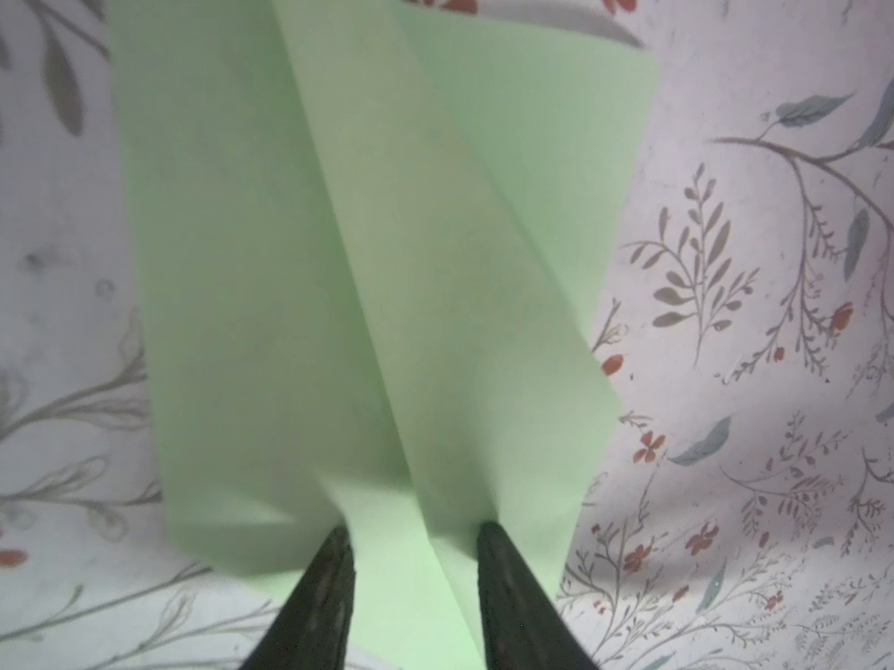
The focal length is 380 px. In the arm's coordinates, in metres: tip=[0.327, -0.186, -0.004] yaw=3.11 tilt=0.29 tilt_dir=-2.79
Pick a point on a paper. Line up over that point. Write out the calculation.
Paper: pixel (281, 117)
Going straight down, the gripper lands at: (410, 528)
Gap right in the picture: about -0.021 m
Gap up in the picture: about 0.090 m
Picture right, in the arm's axes = (cos(yaw), sin(yaw)) = (cos(3.11), sin(3.11)) = (-1.000, 0.032)
Picture up, in the arm's axes = (-sin(yaw), cos(yaw)) = (-0.032, -1.000)
Move = gap right * picture right + gap up * picture up = -0.021 * (-1.000, 0.032) + 0.090 * (-0.032, -1.000) = (0.018, -0.091) m
Goal = tip + move = (0.327, -0.186) + (0.018, -0.091) = (0.345, -0.277) m
Length of the move = sqrt(0.018^2 + (-0.091)^2) = 0.093 m
Lined up to begin with (within 0.02 m)? 0.093 >= 0.02, so no
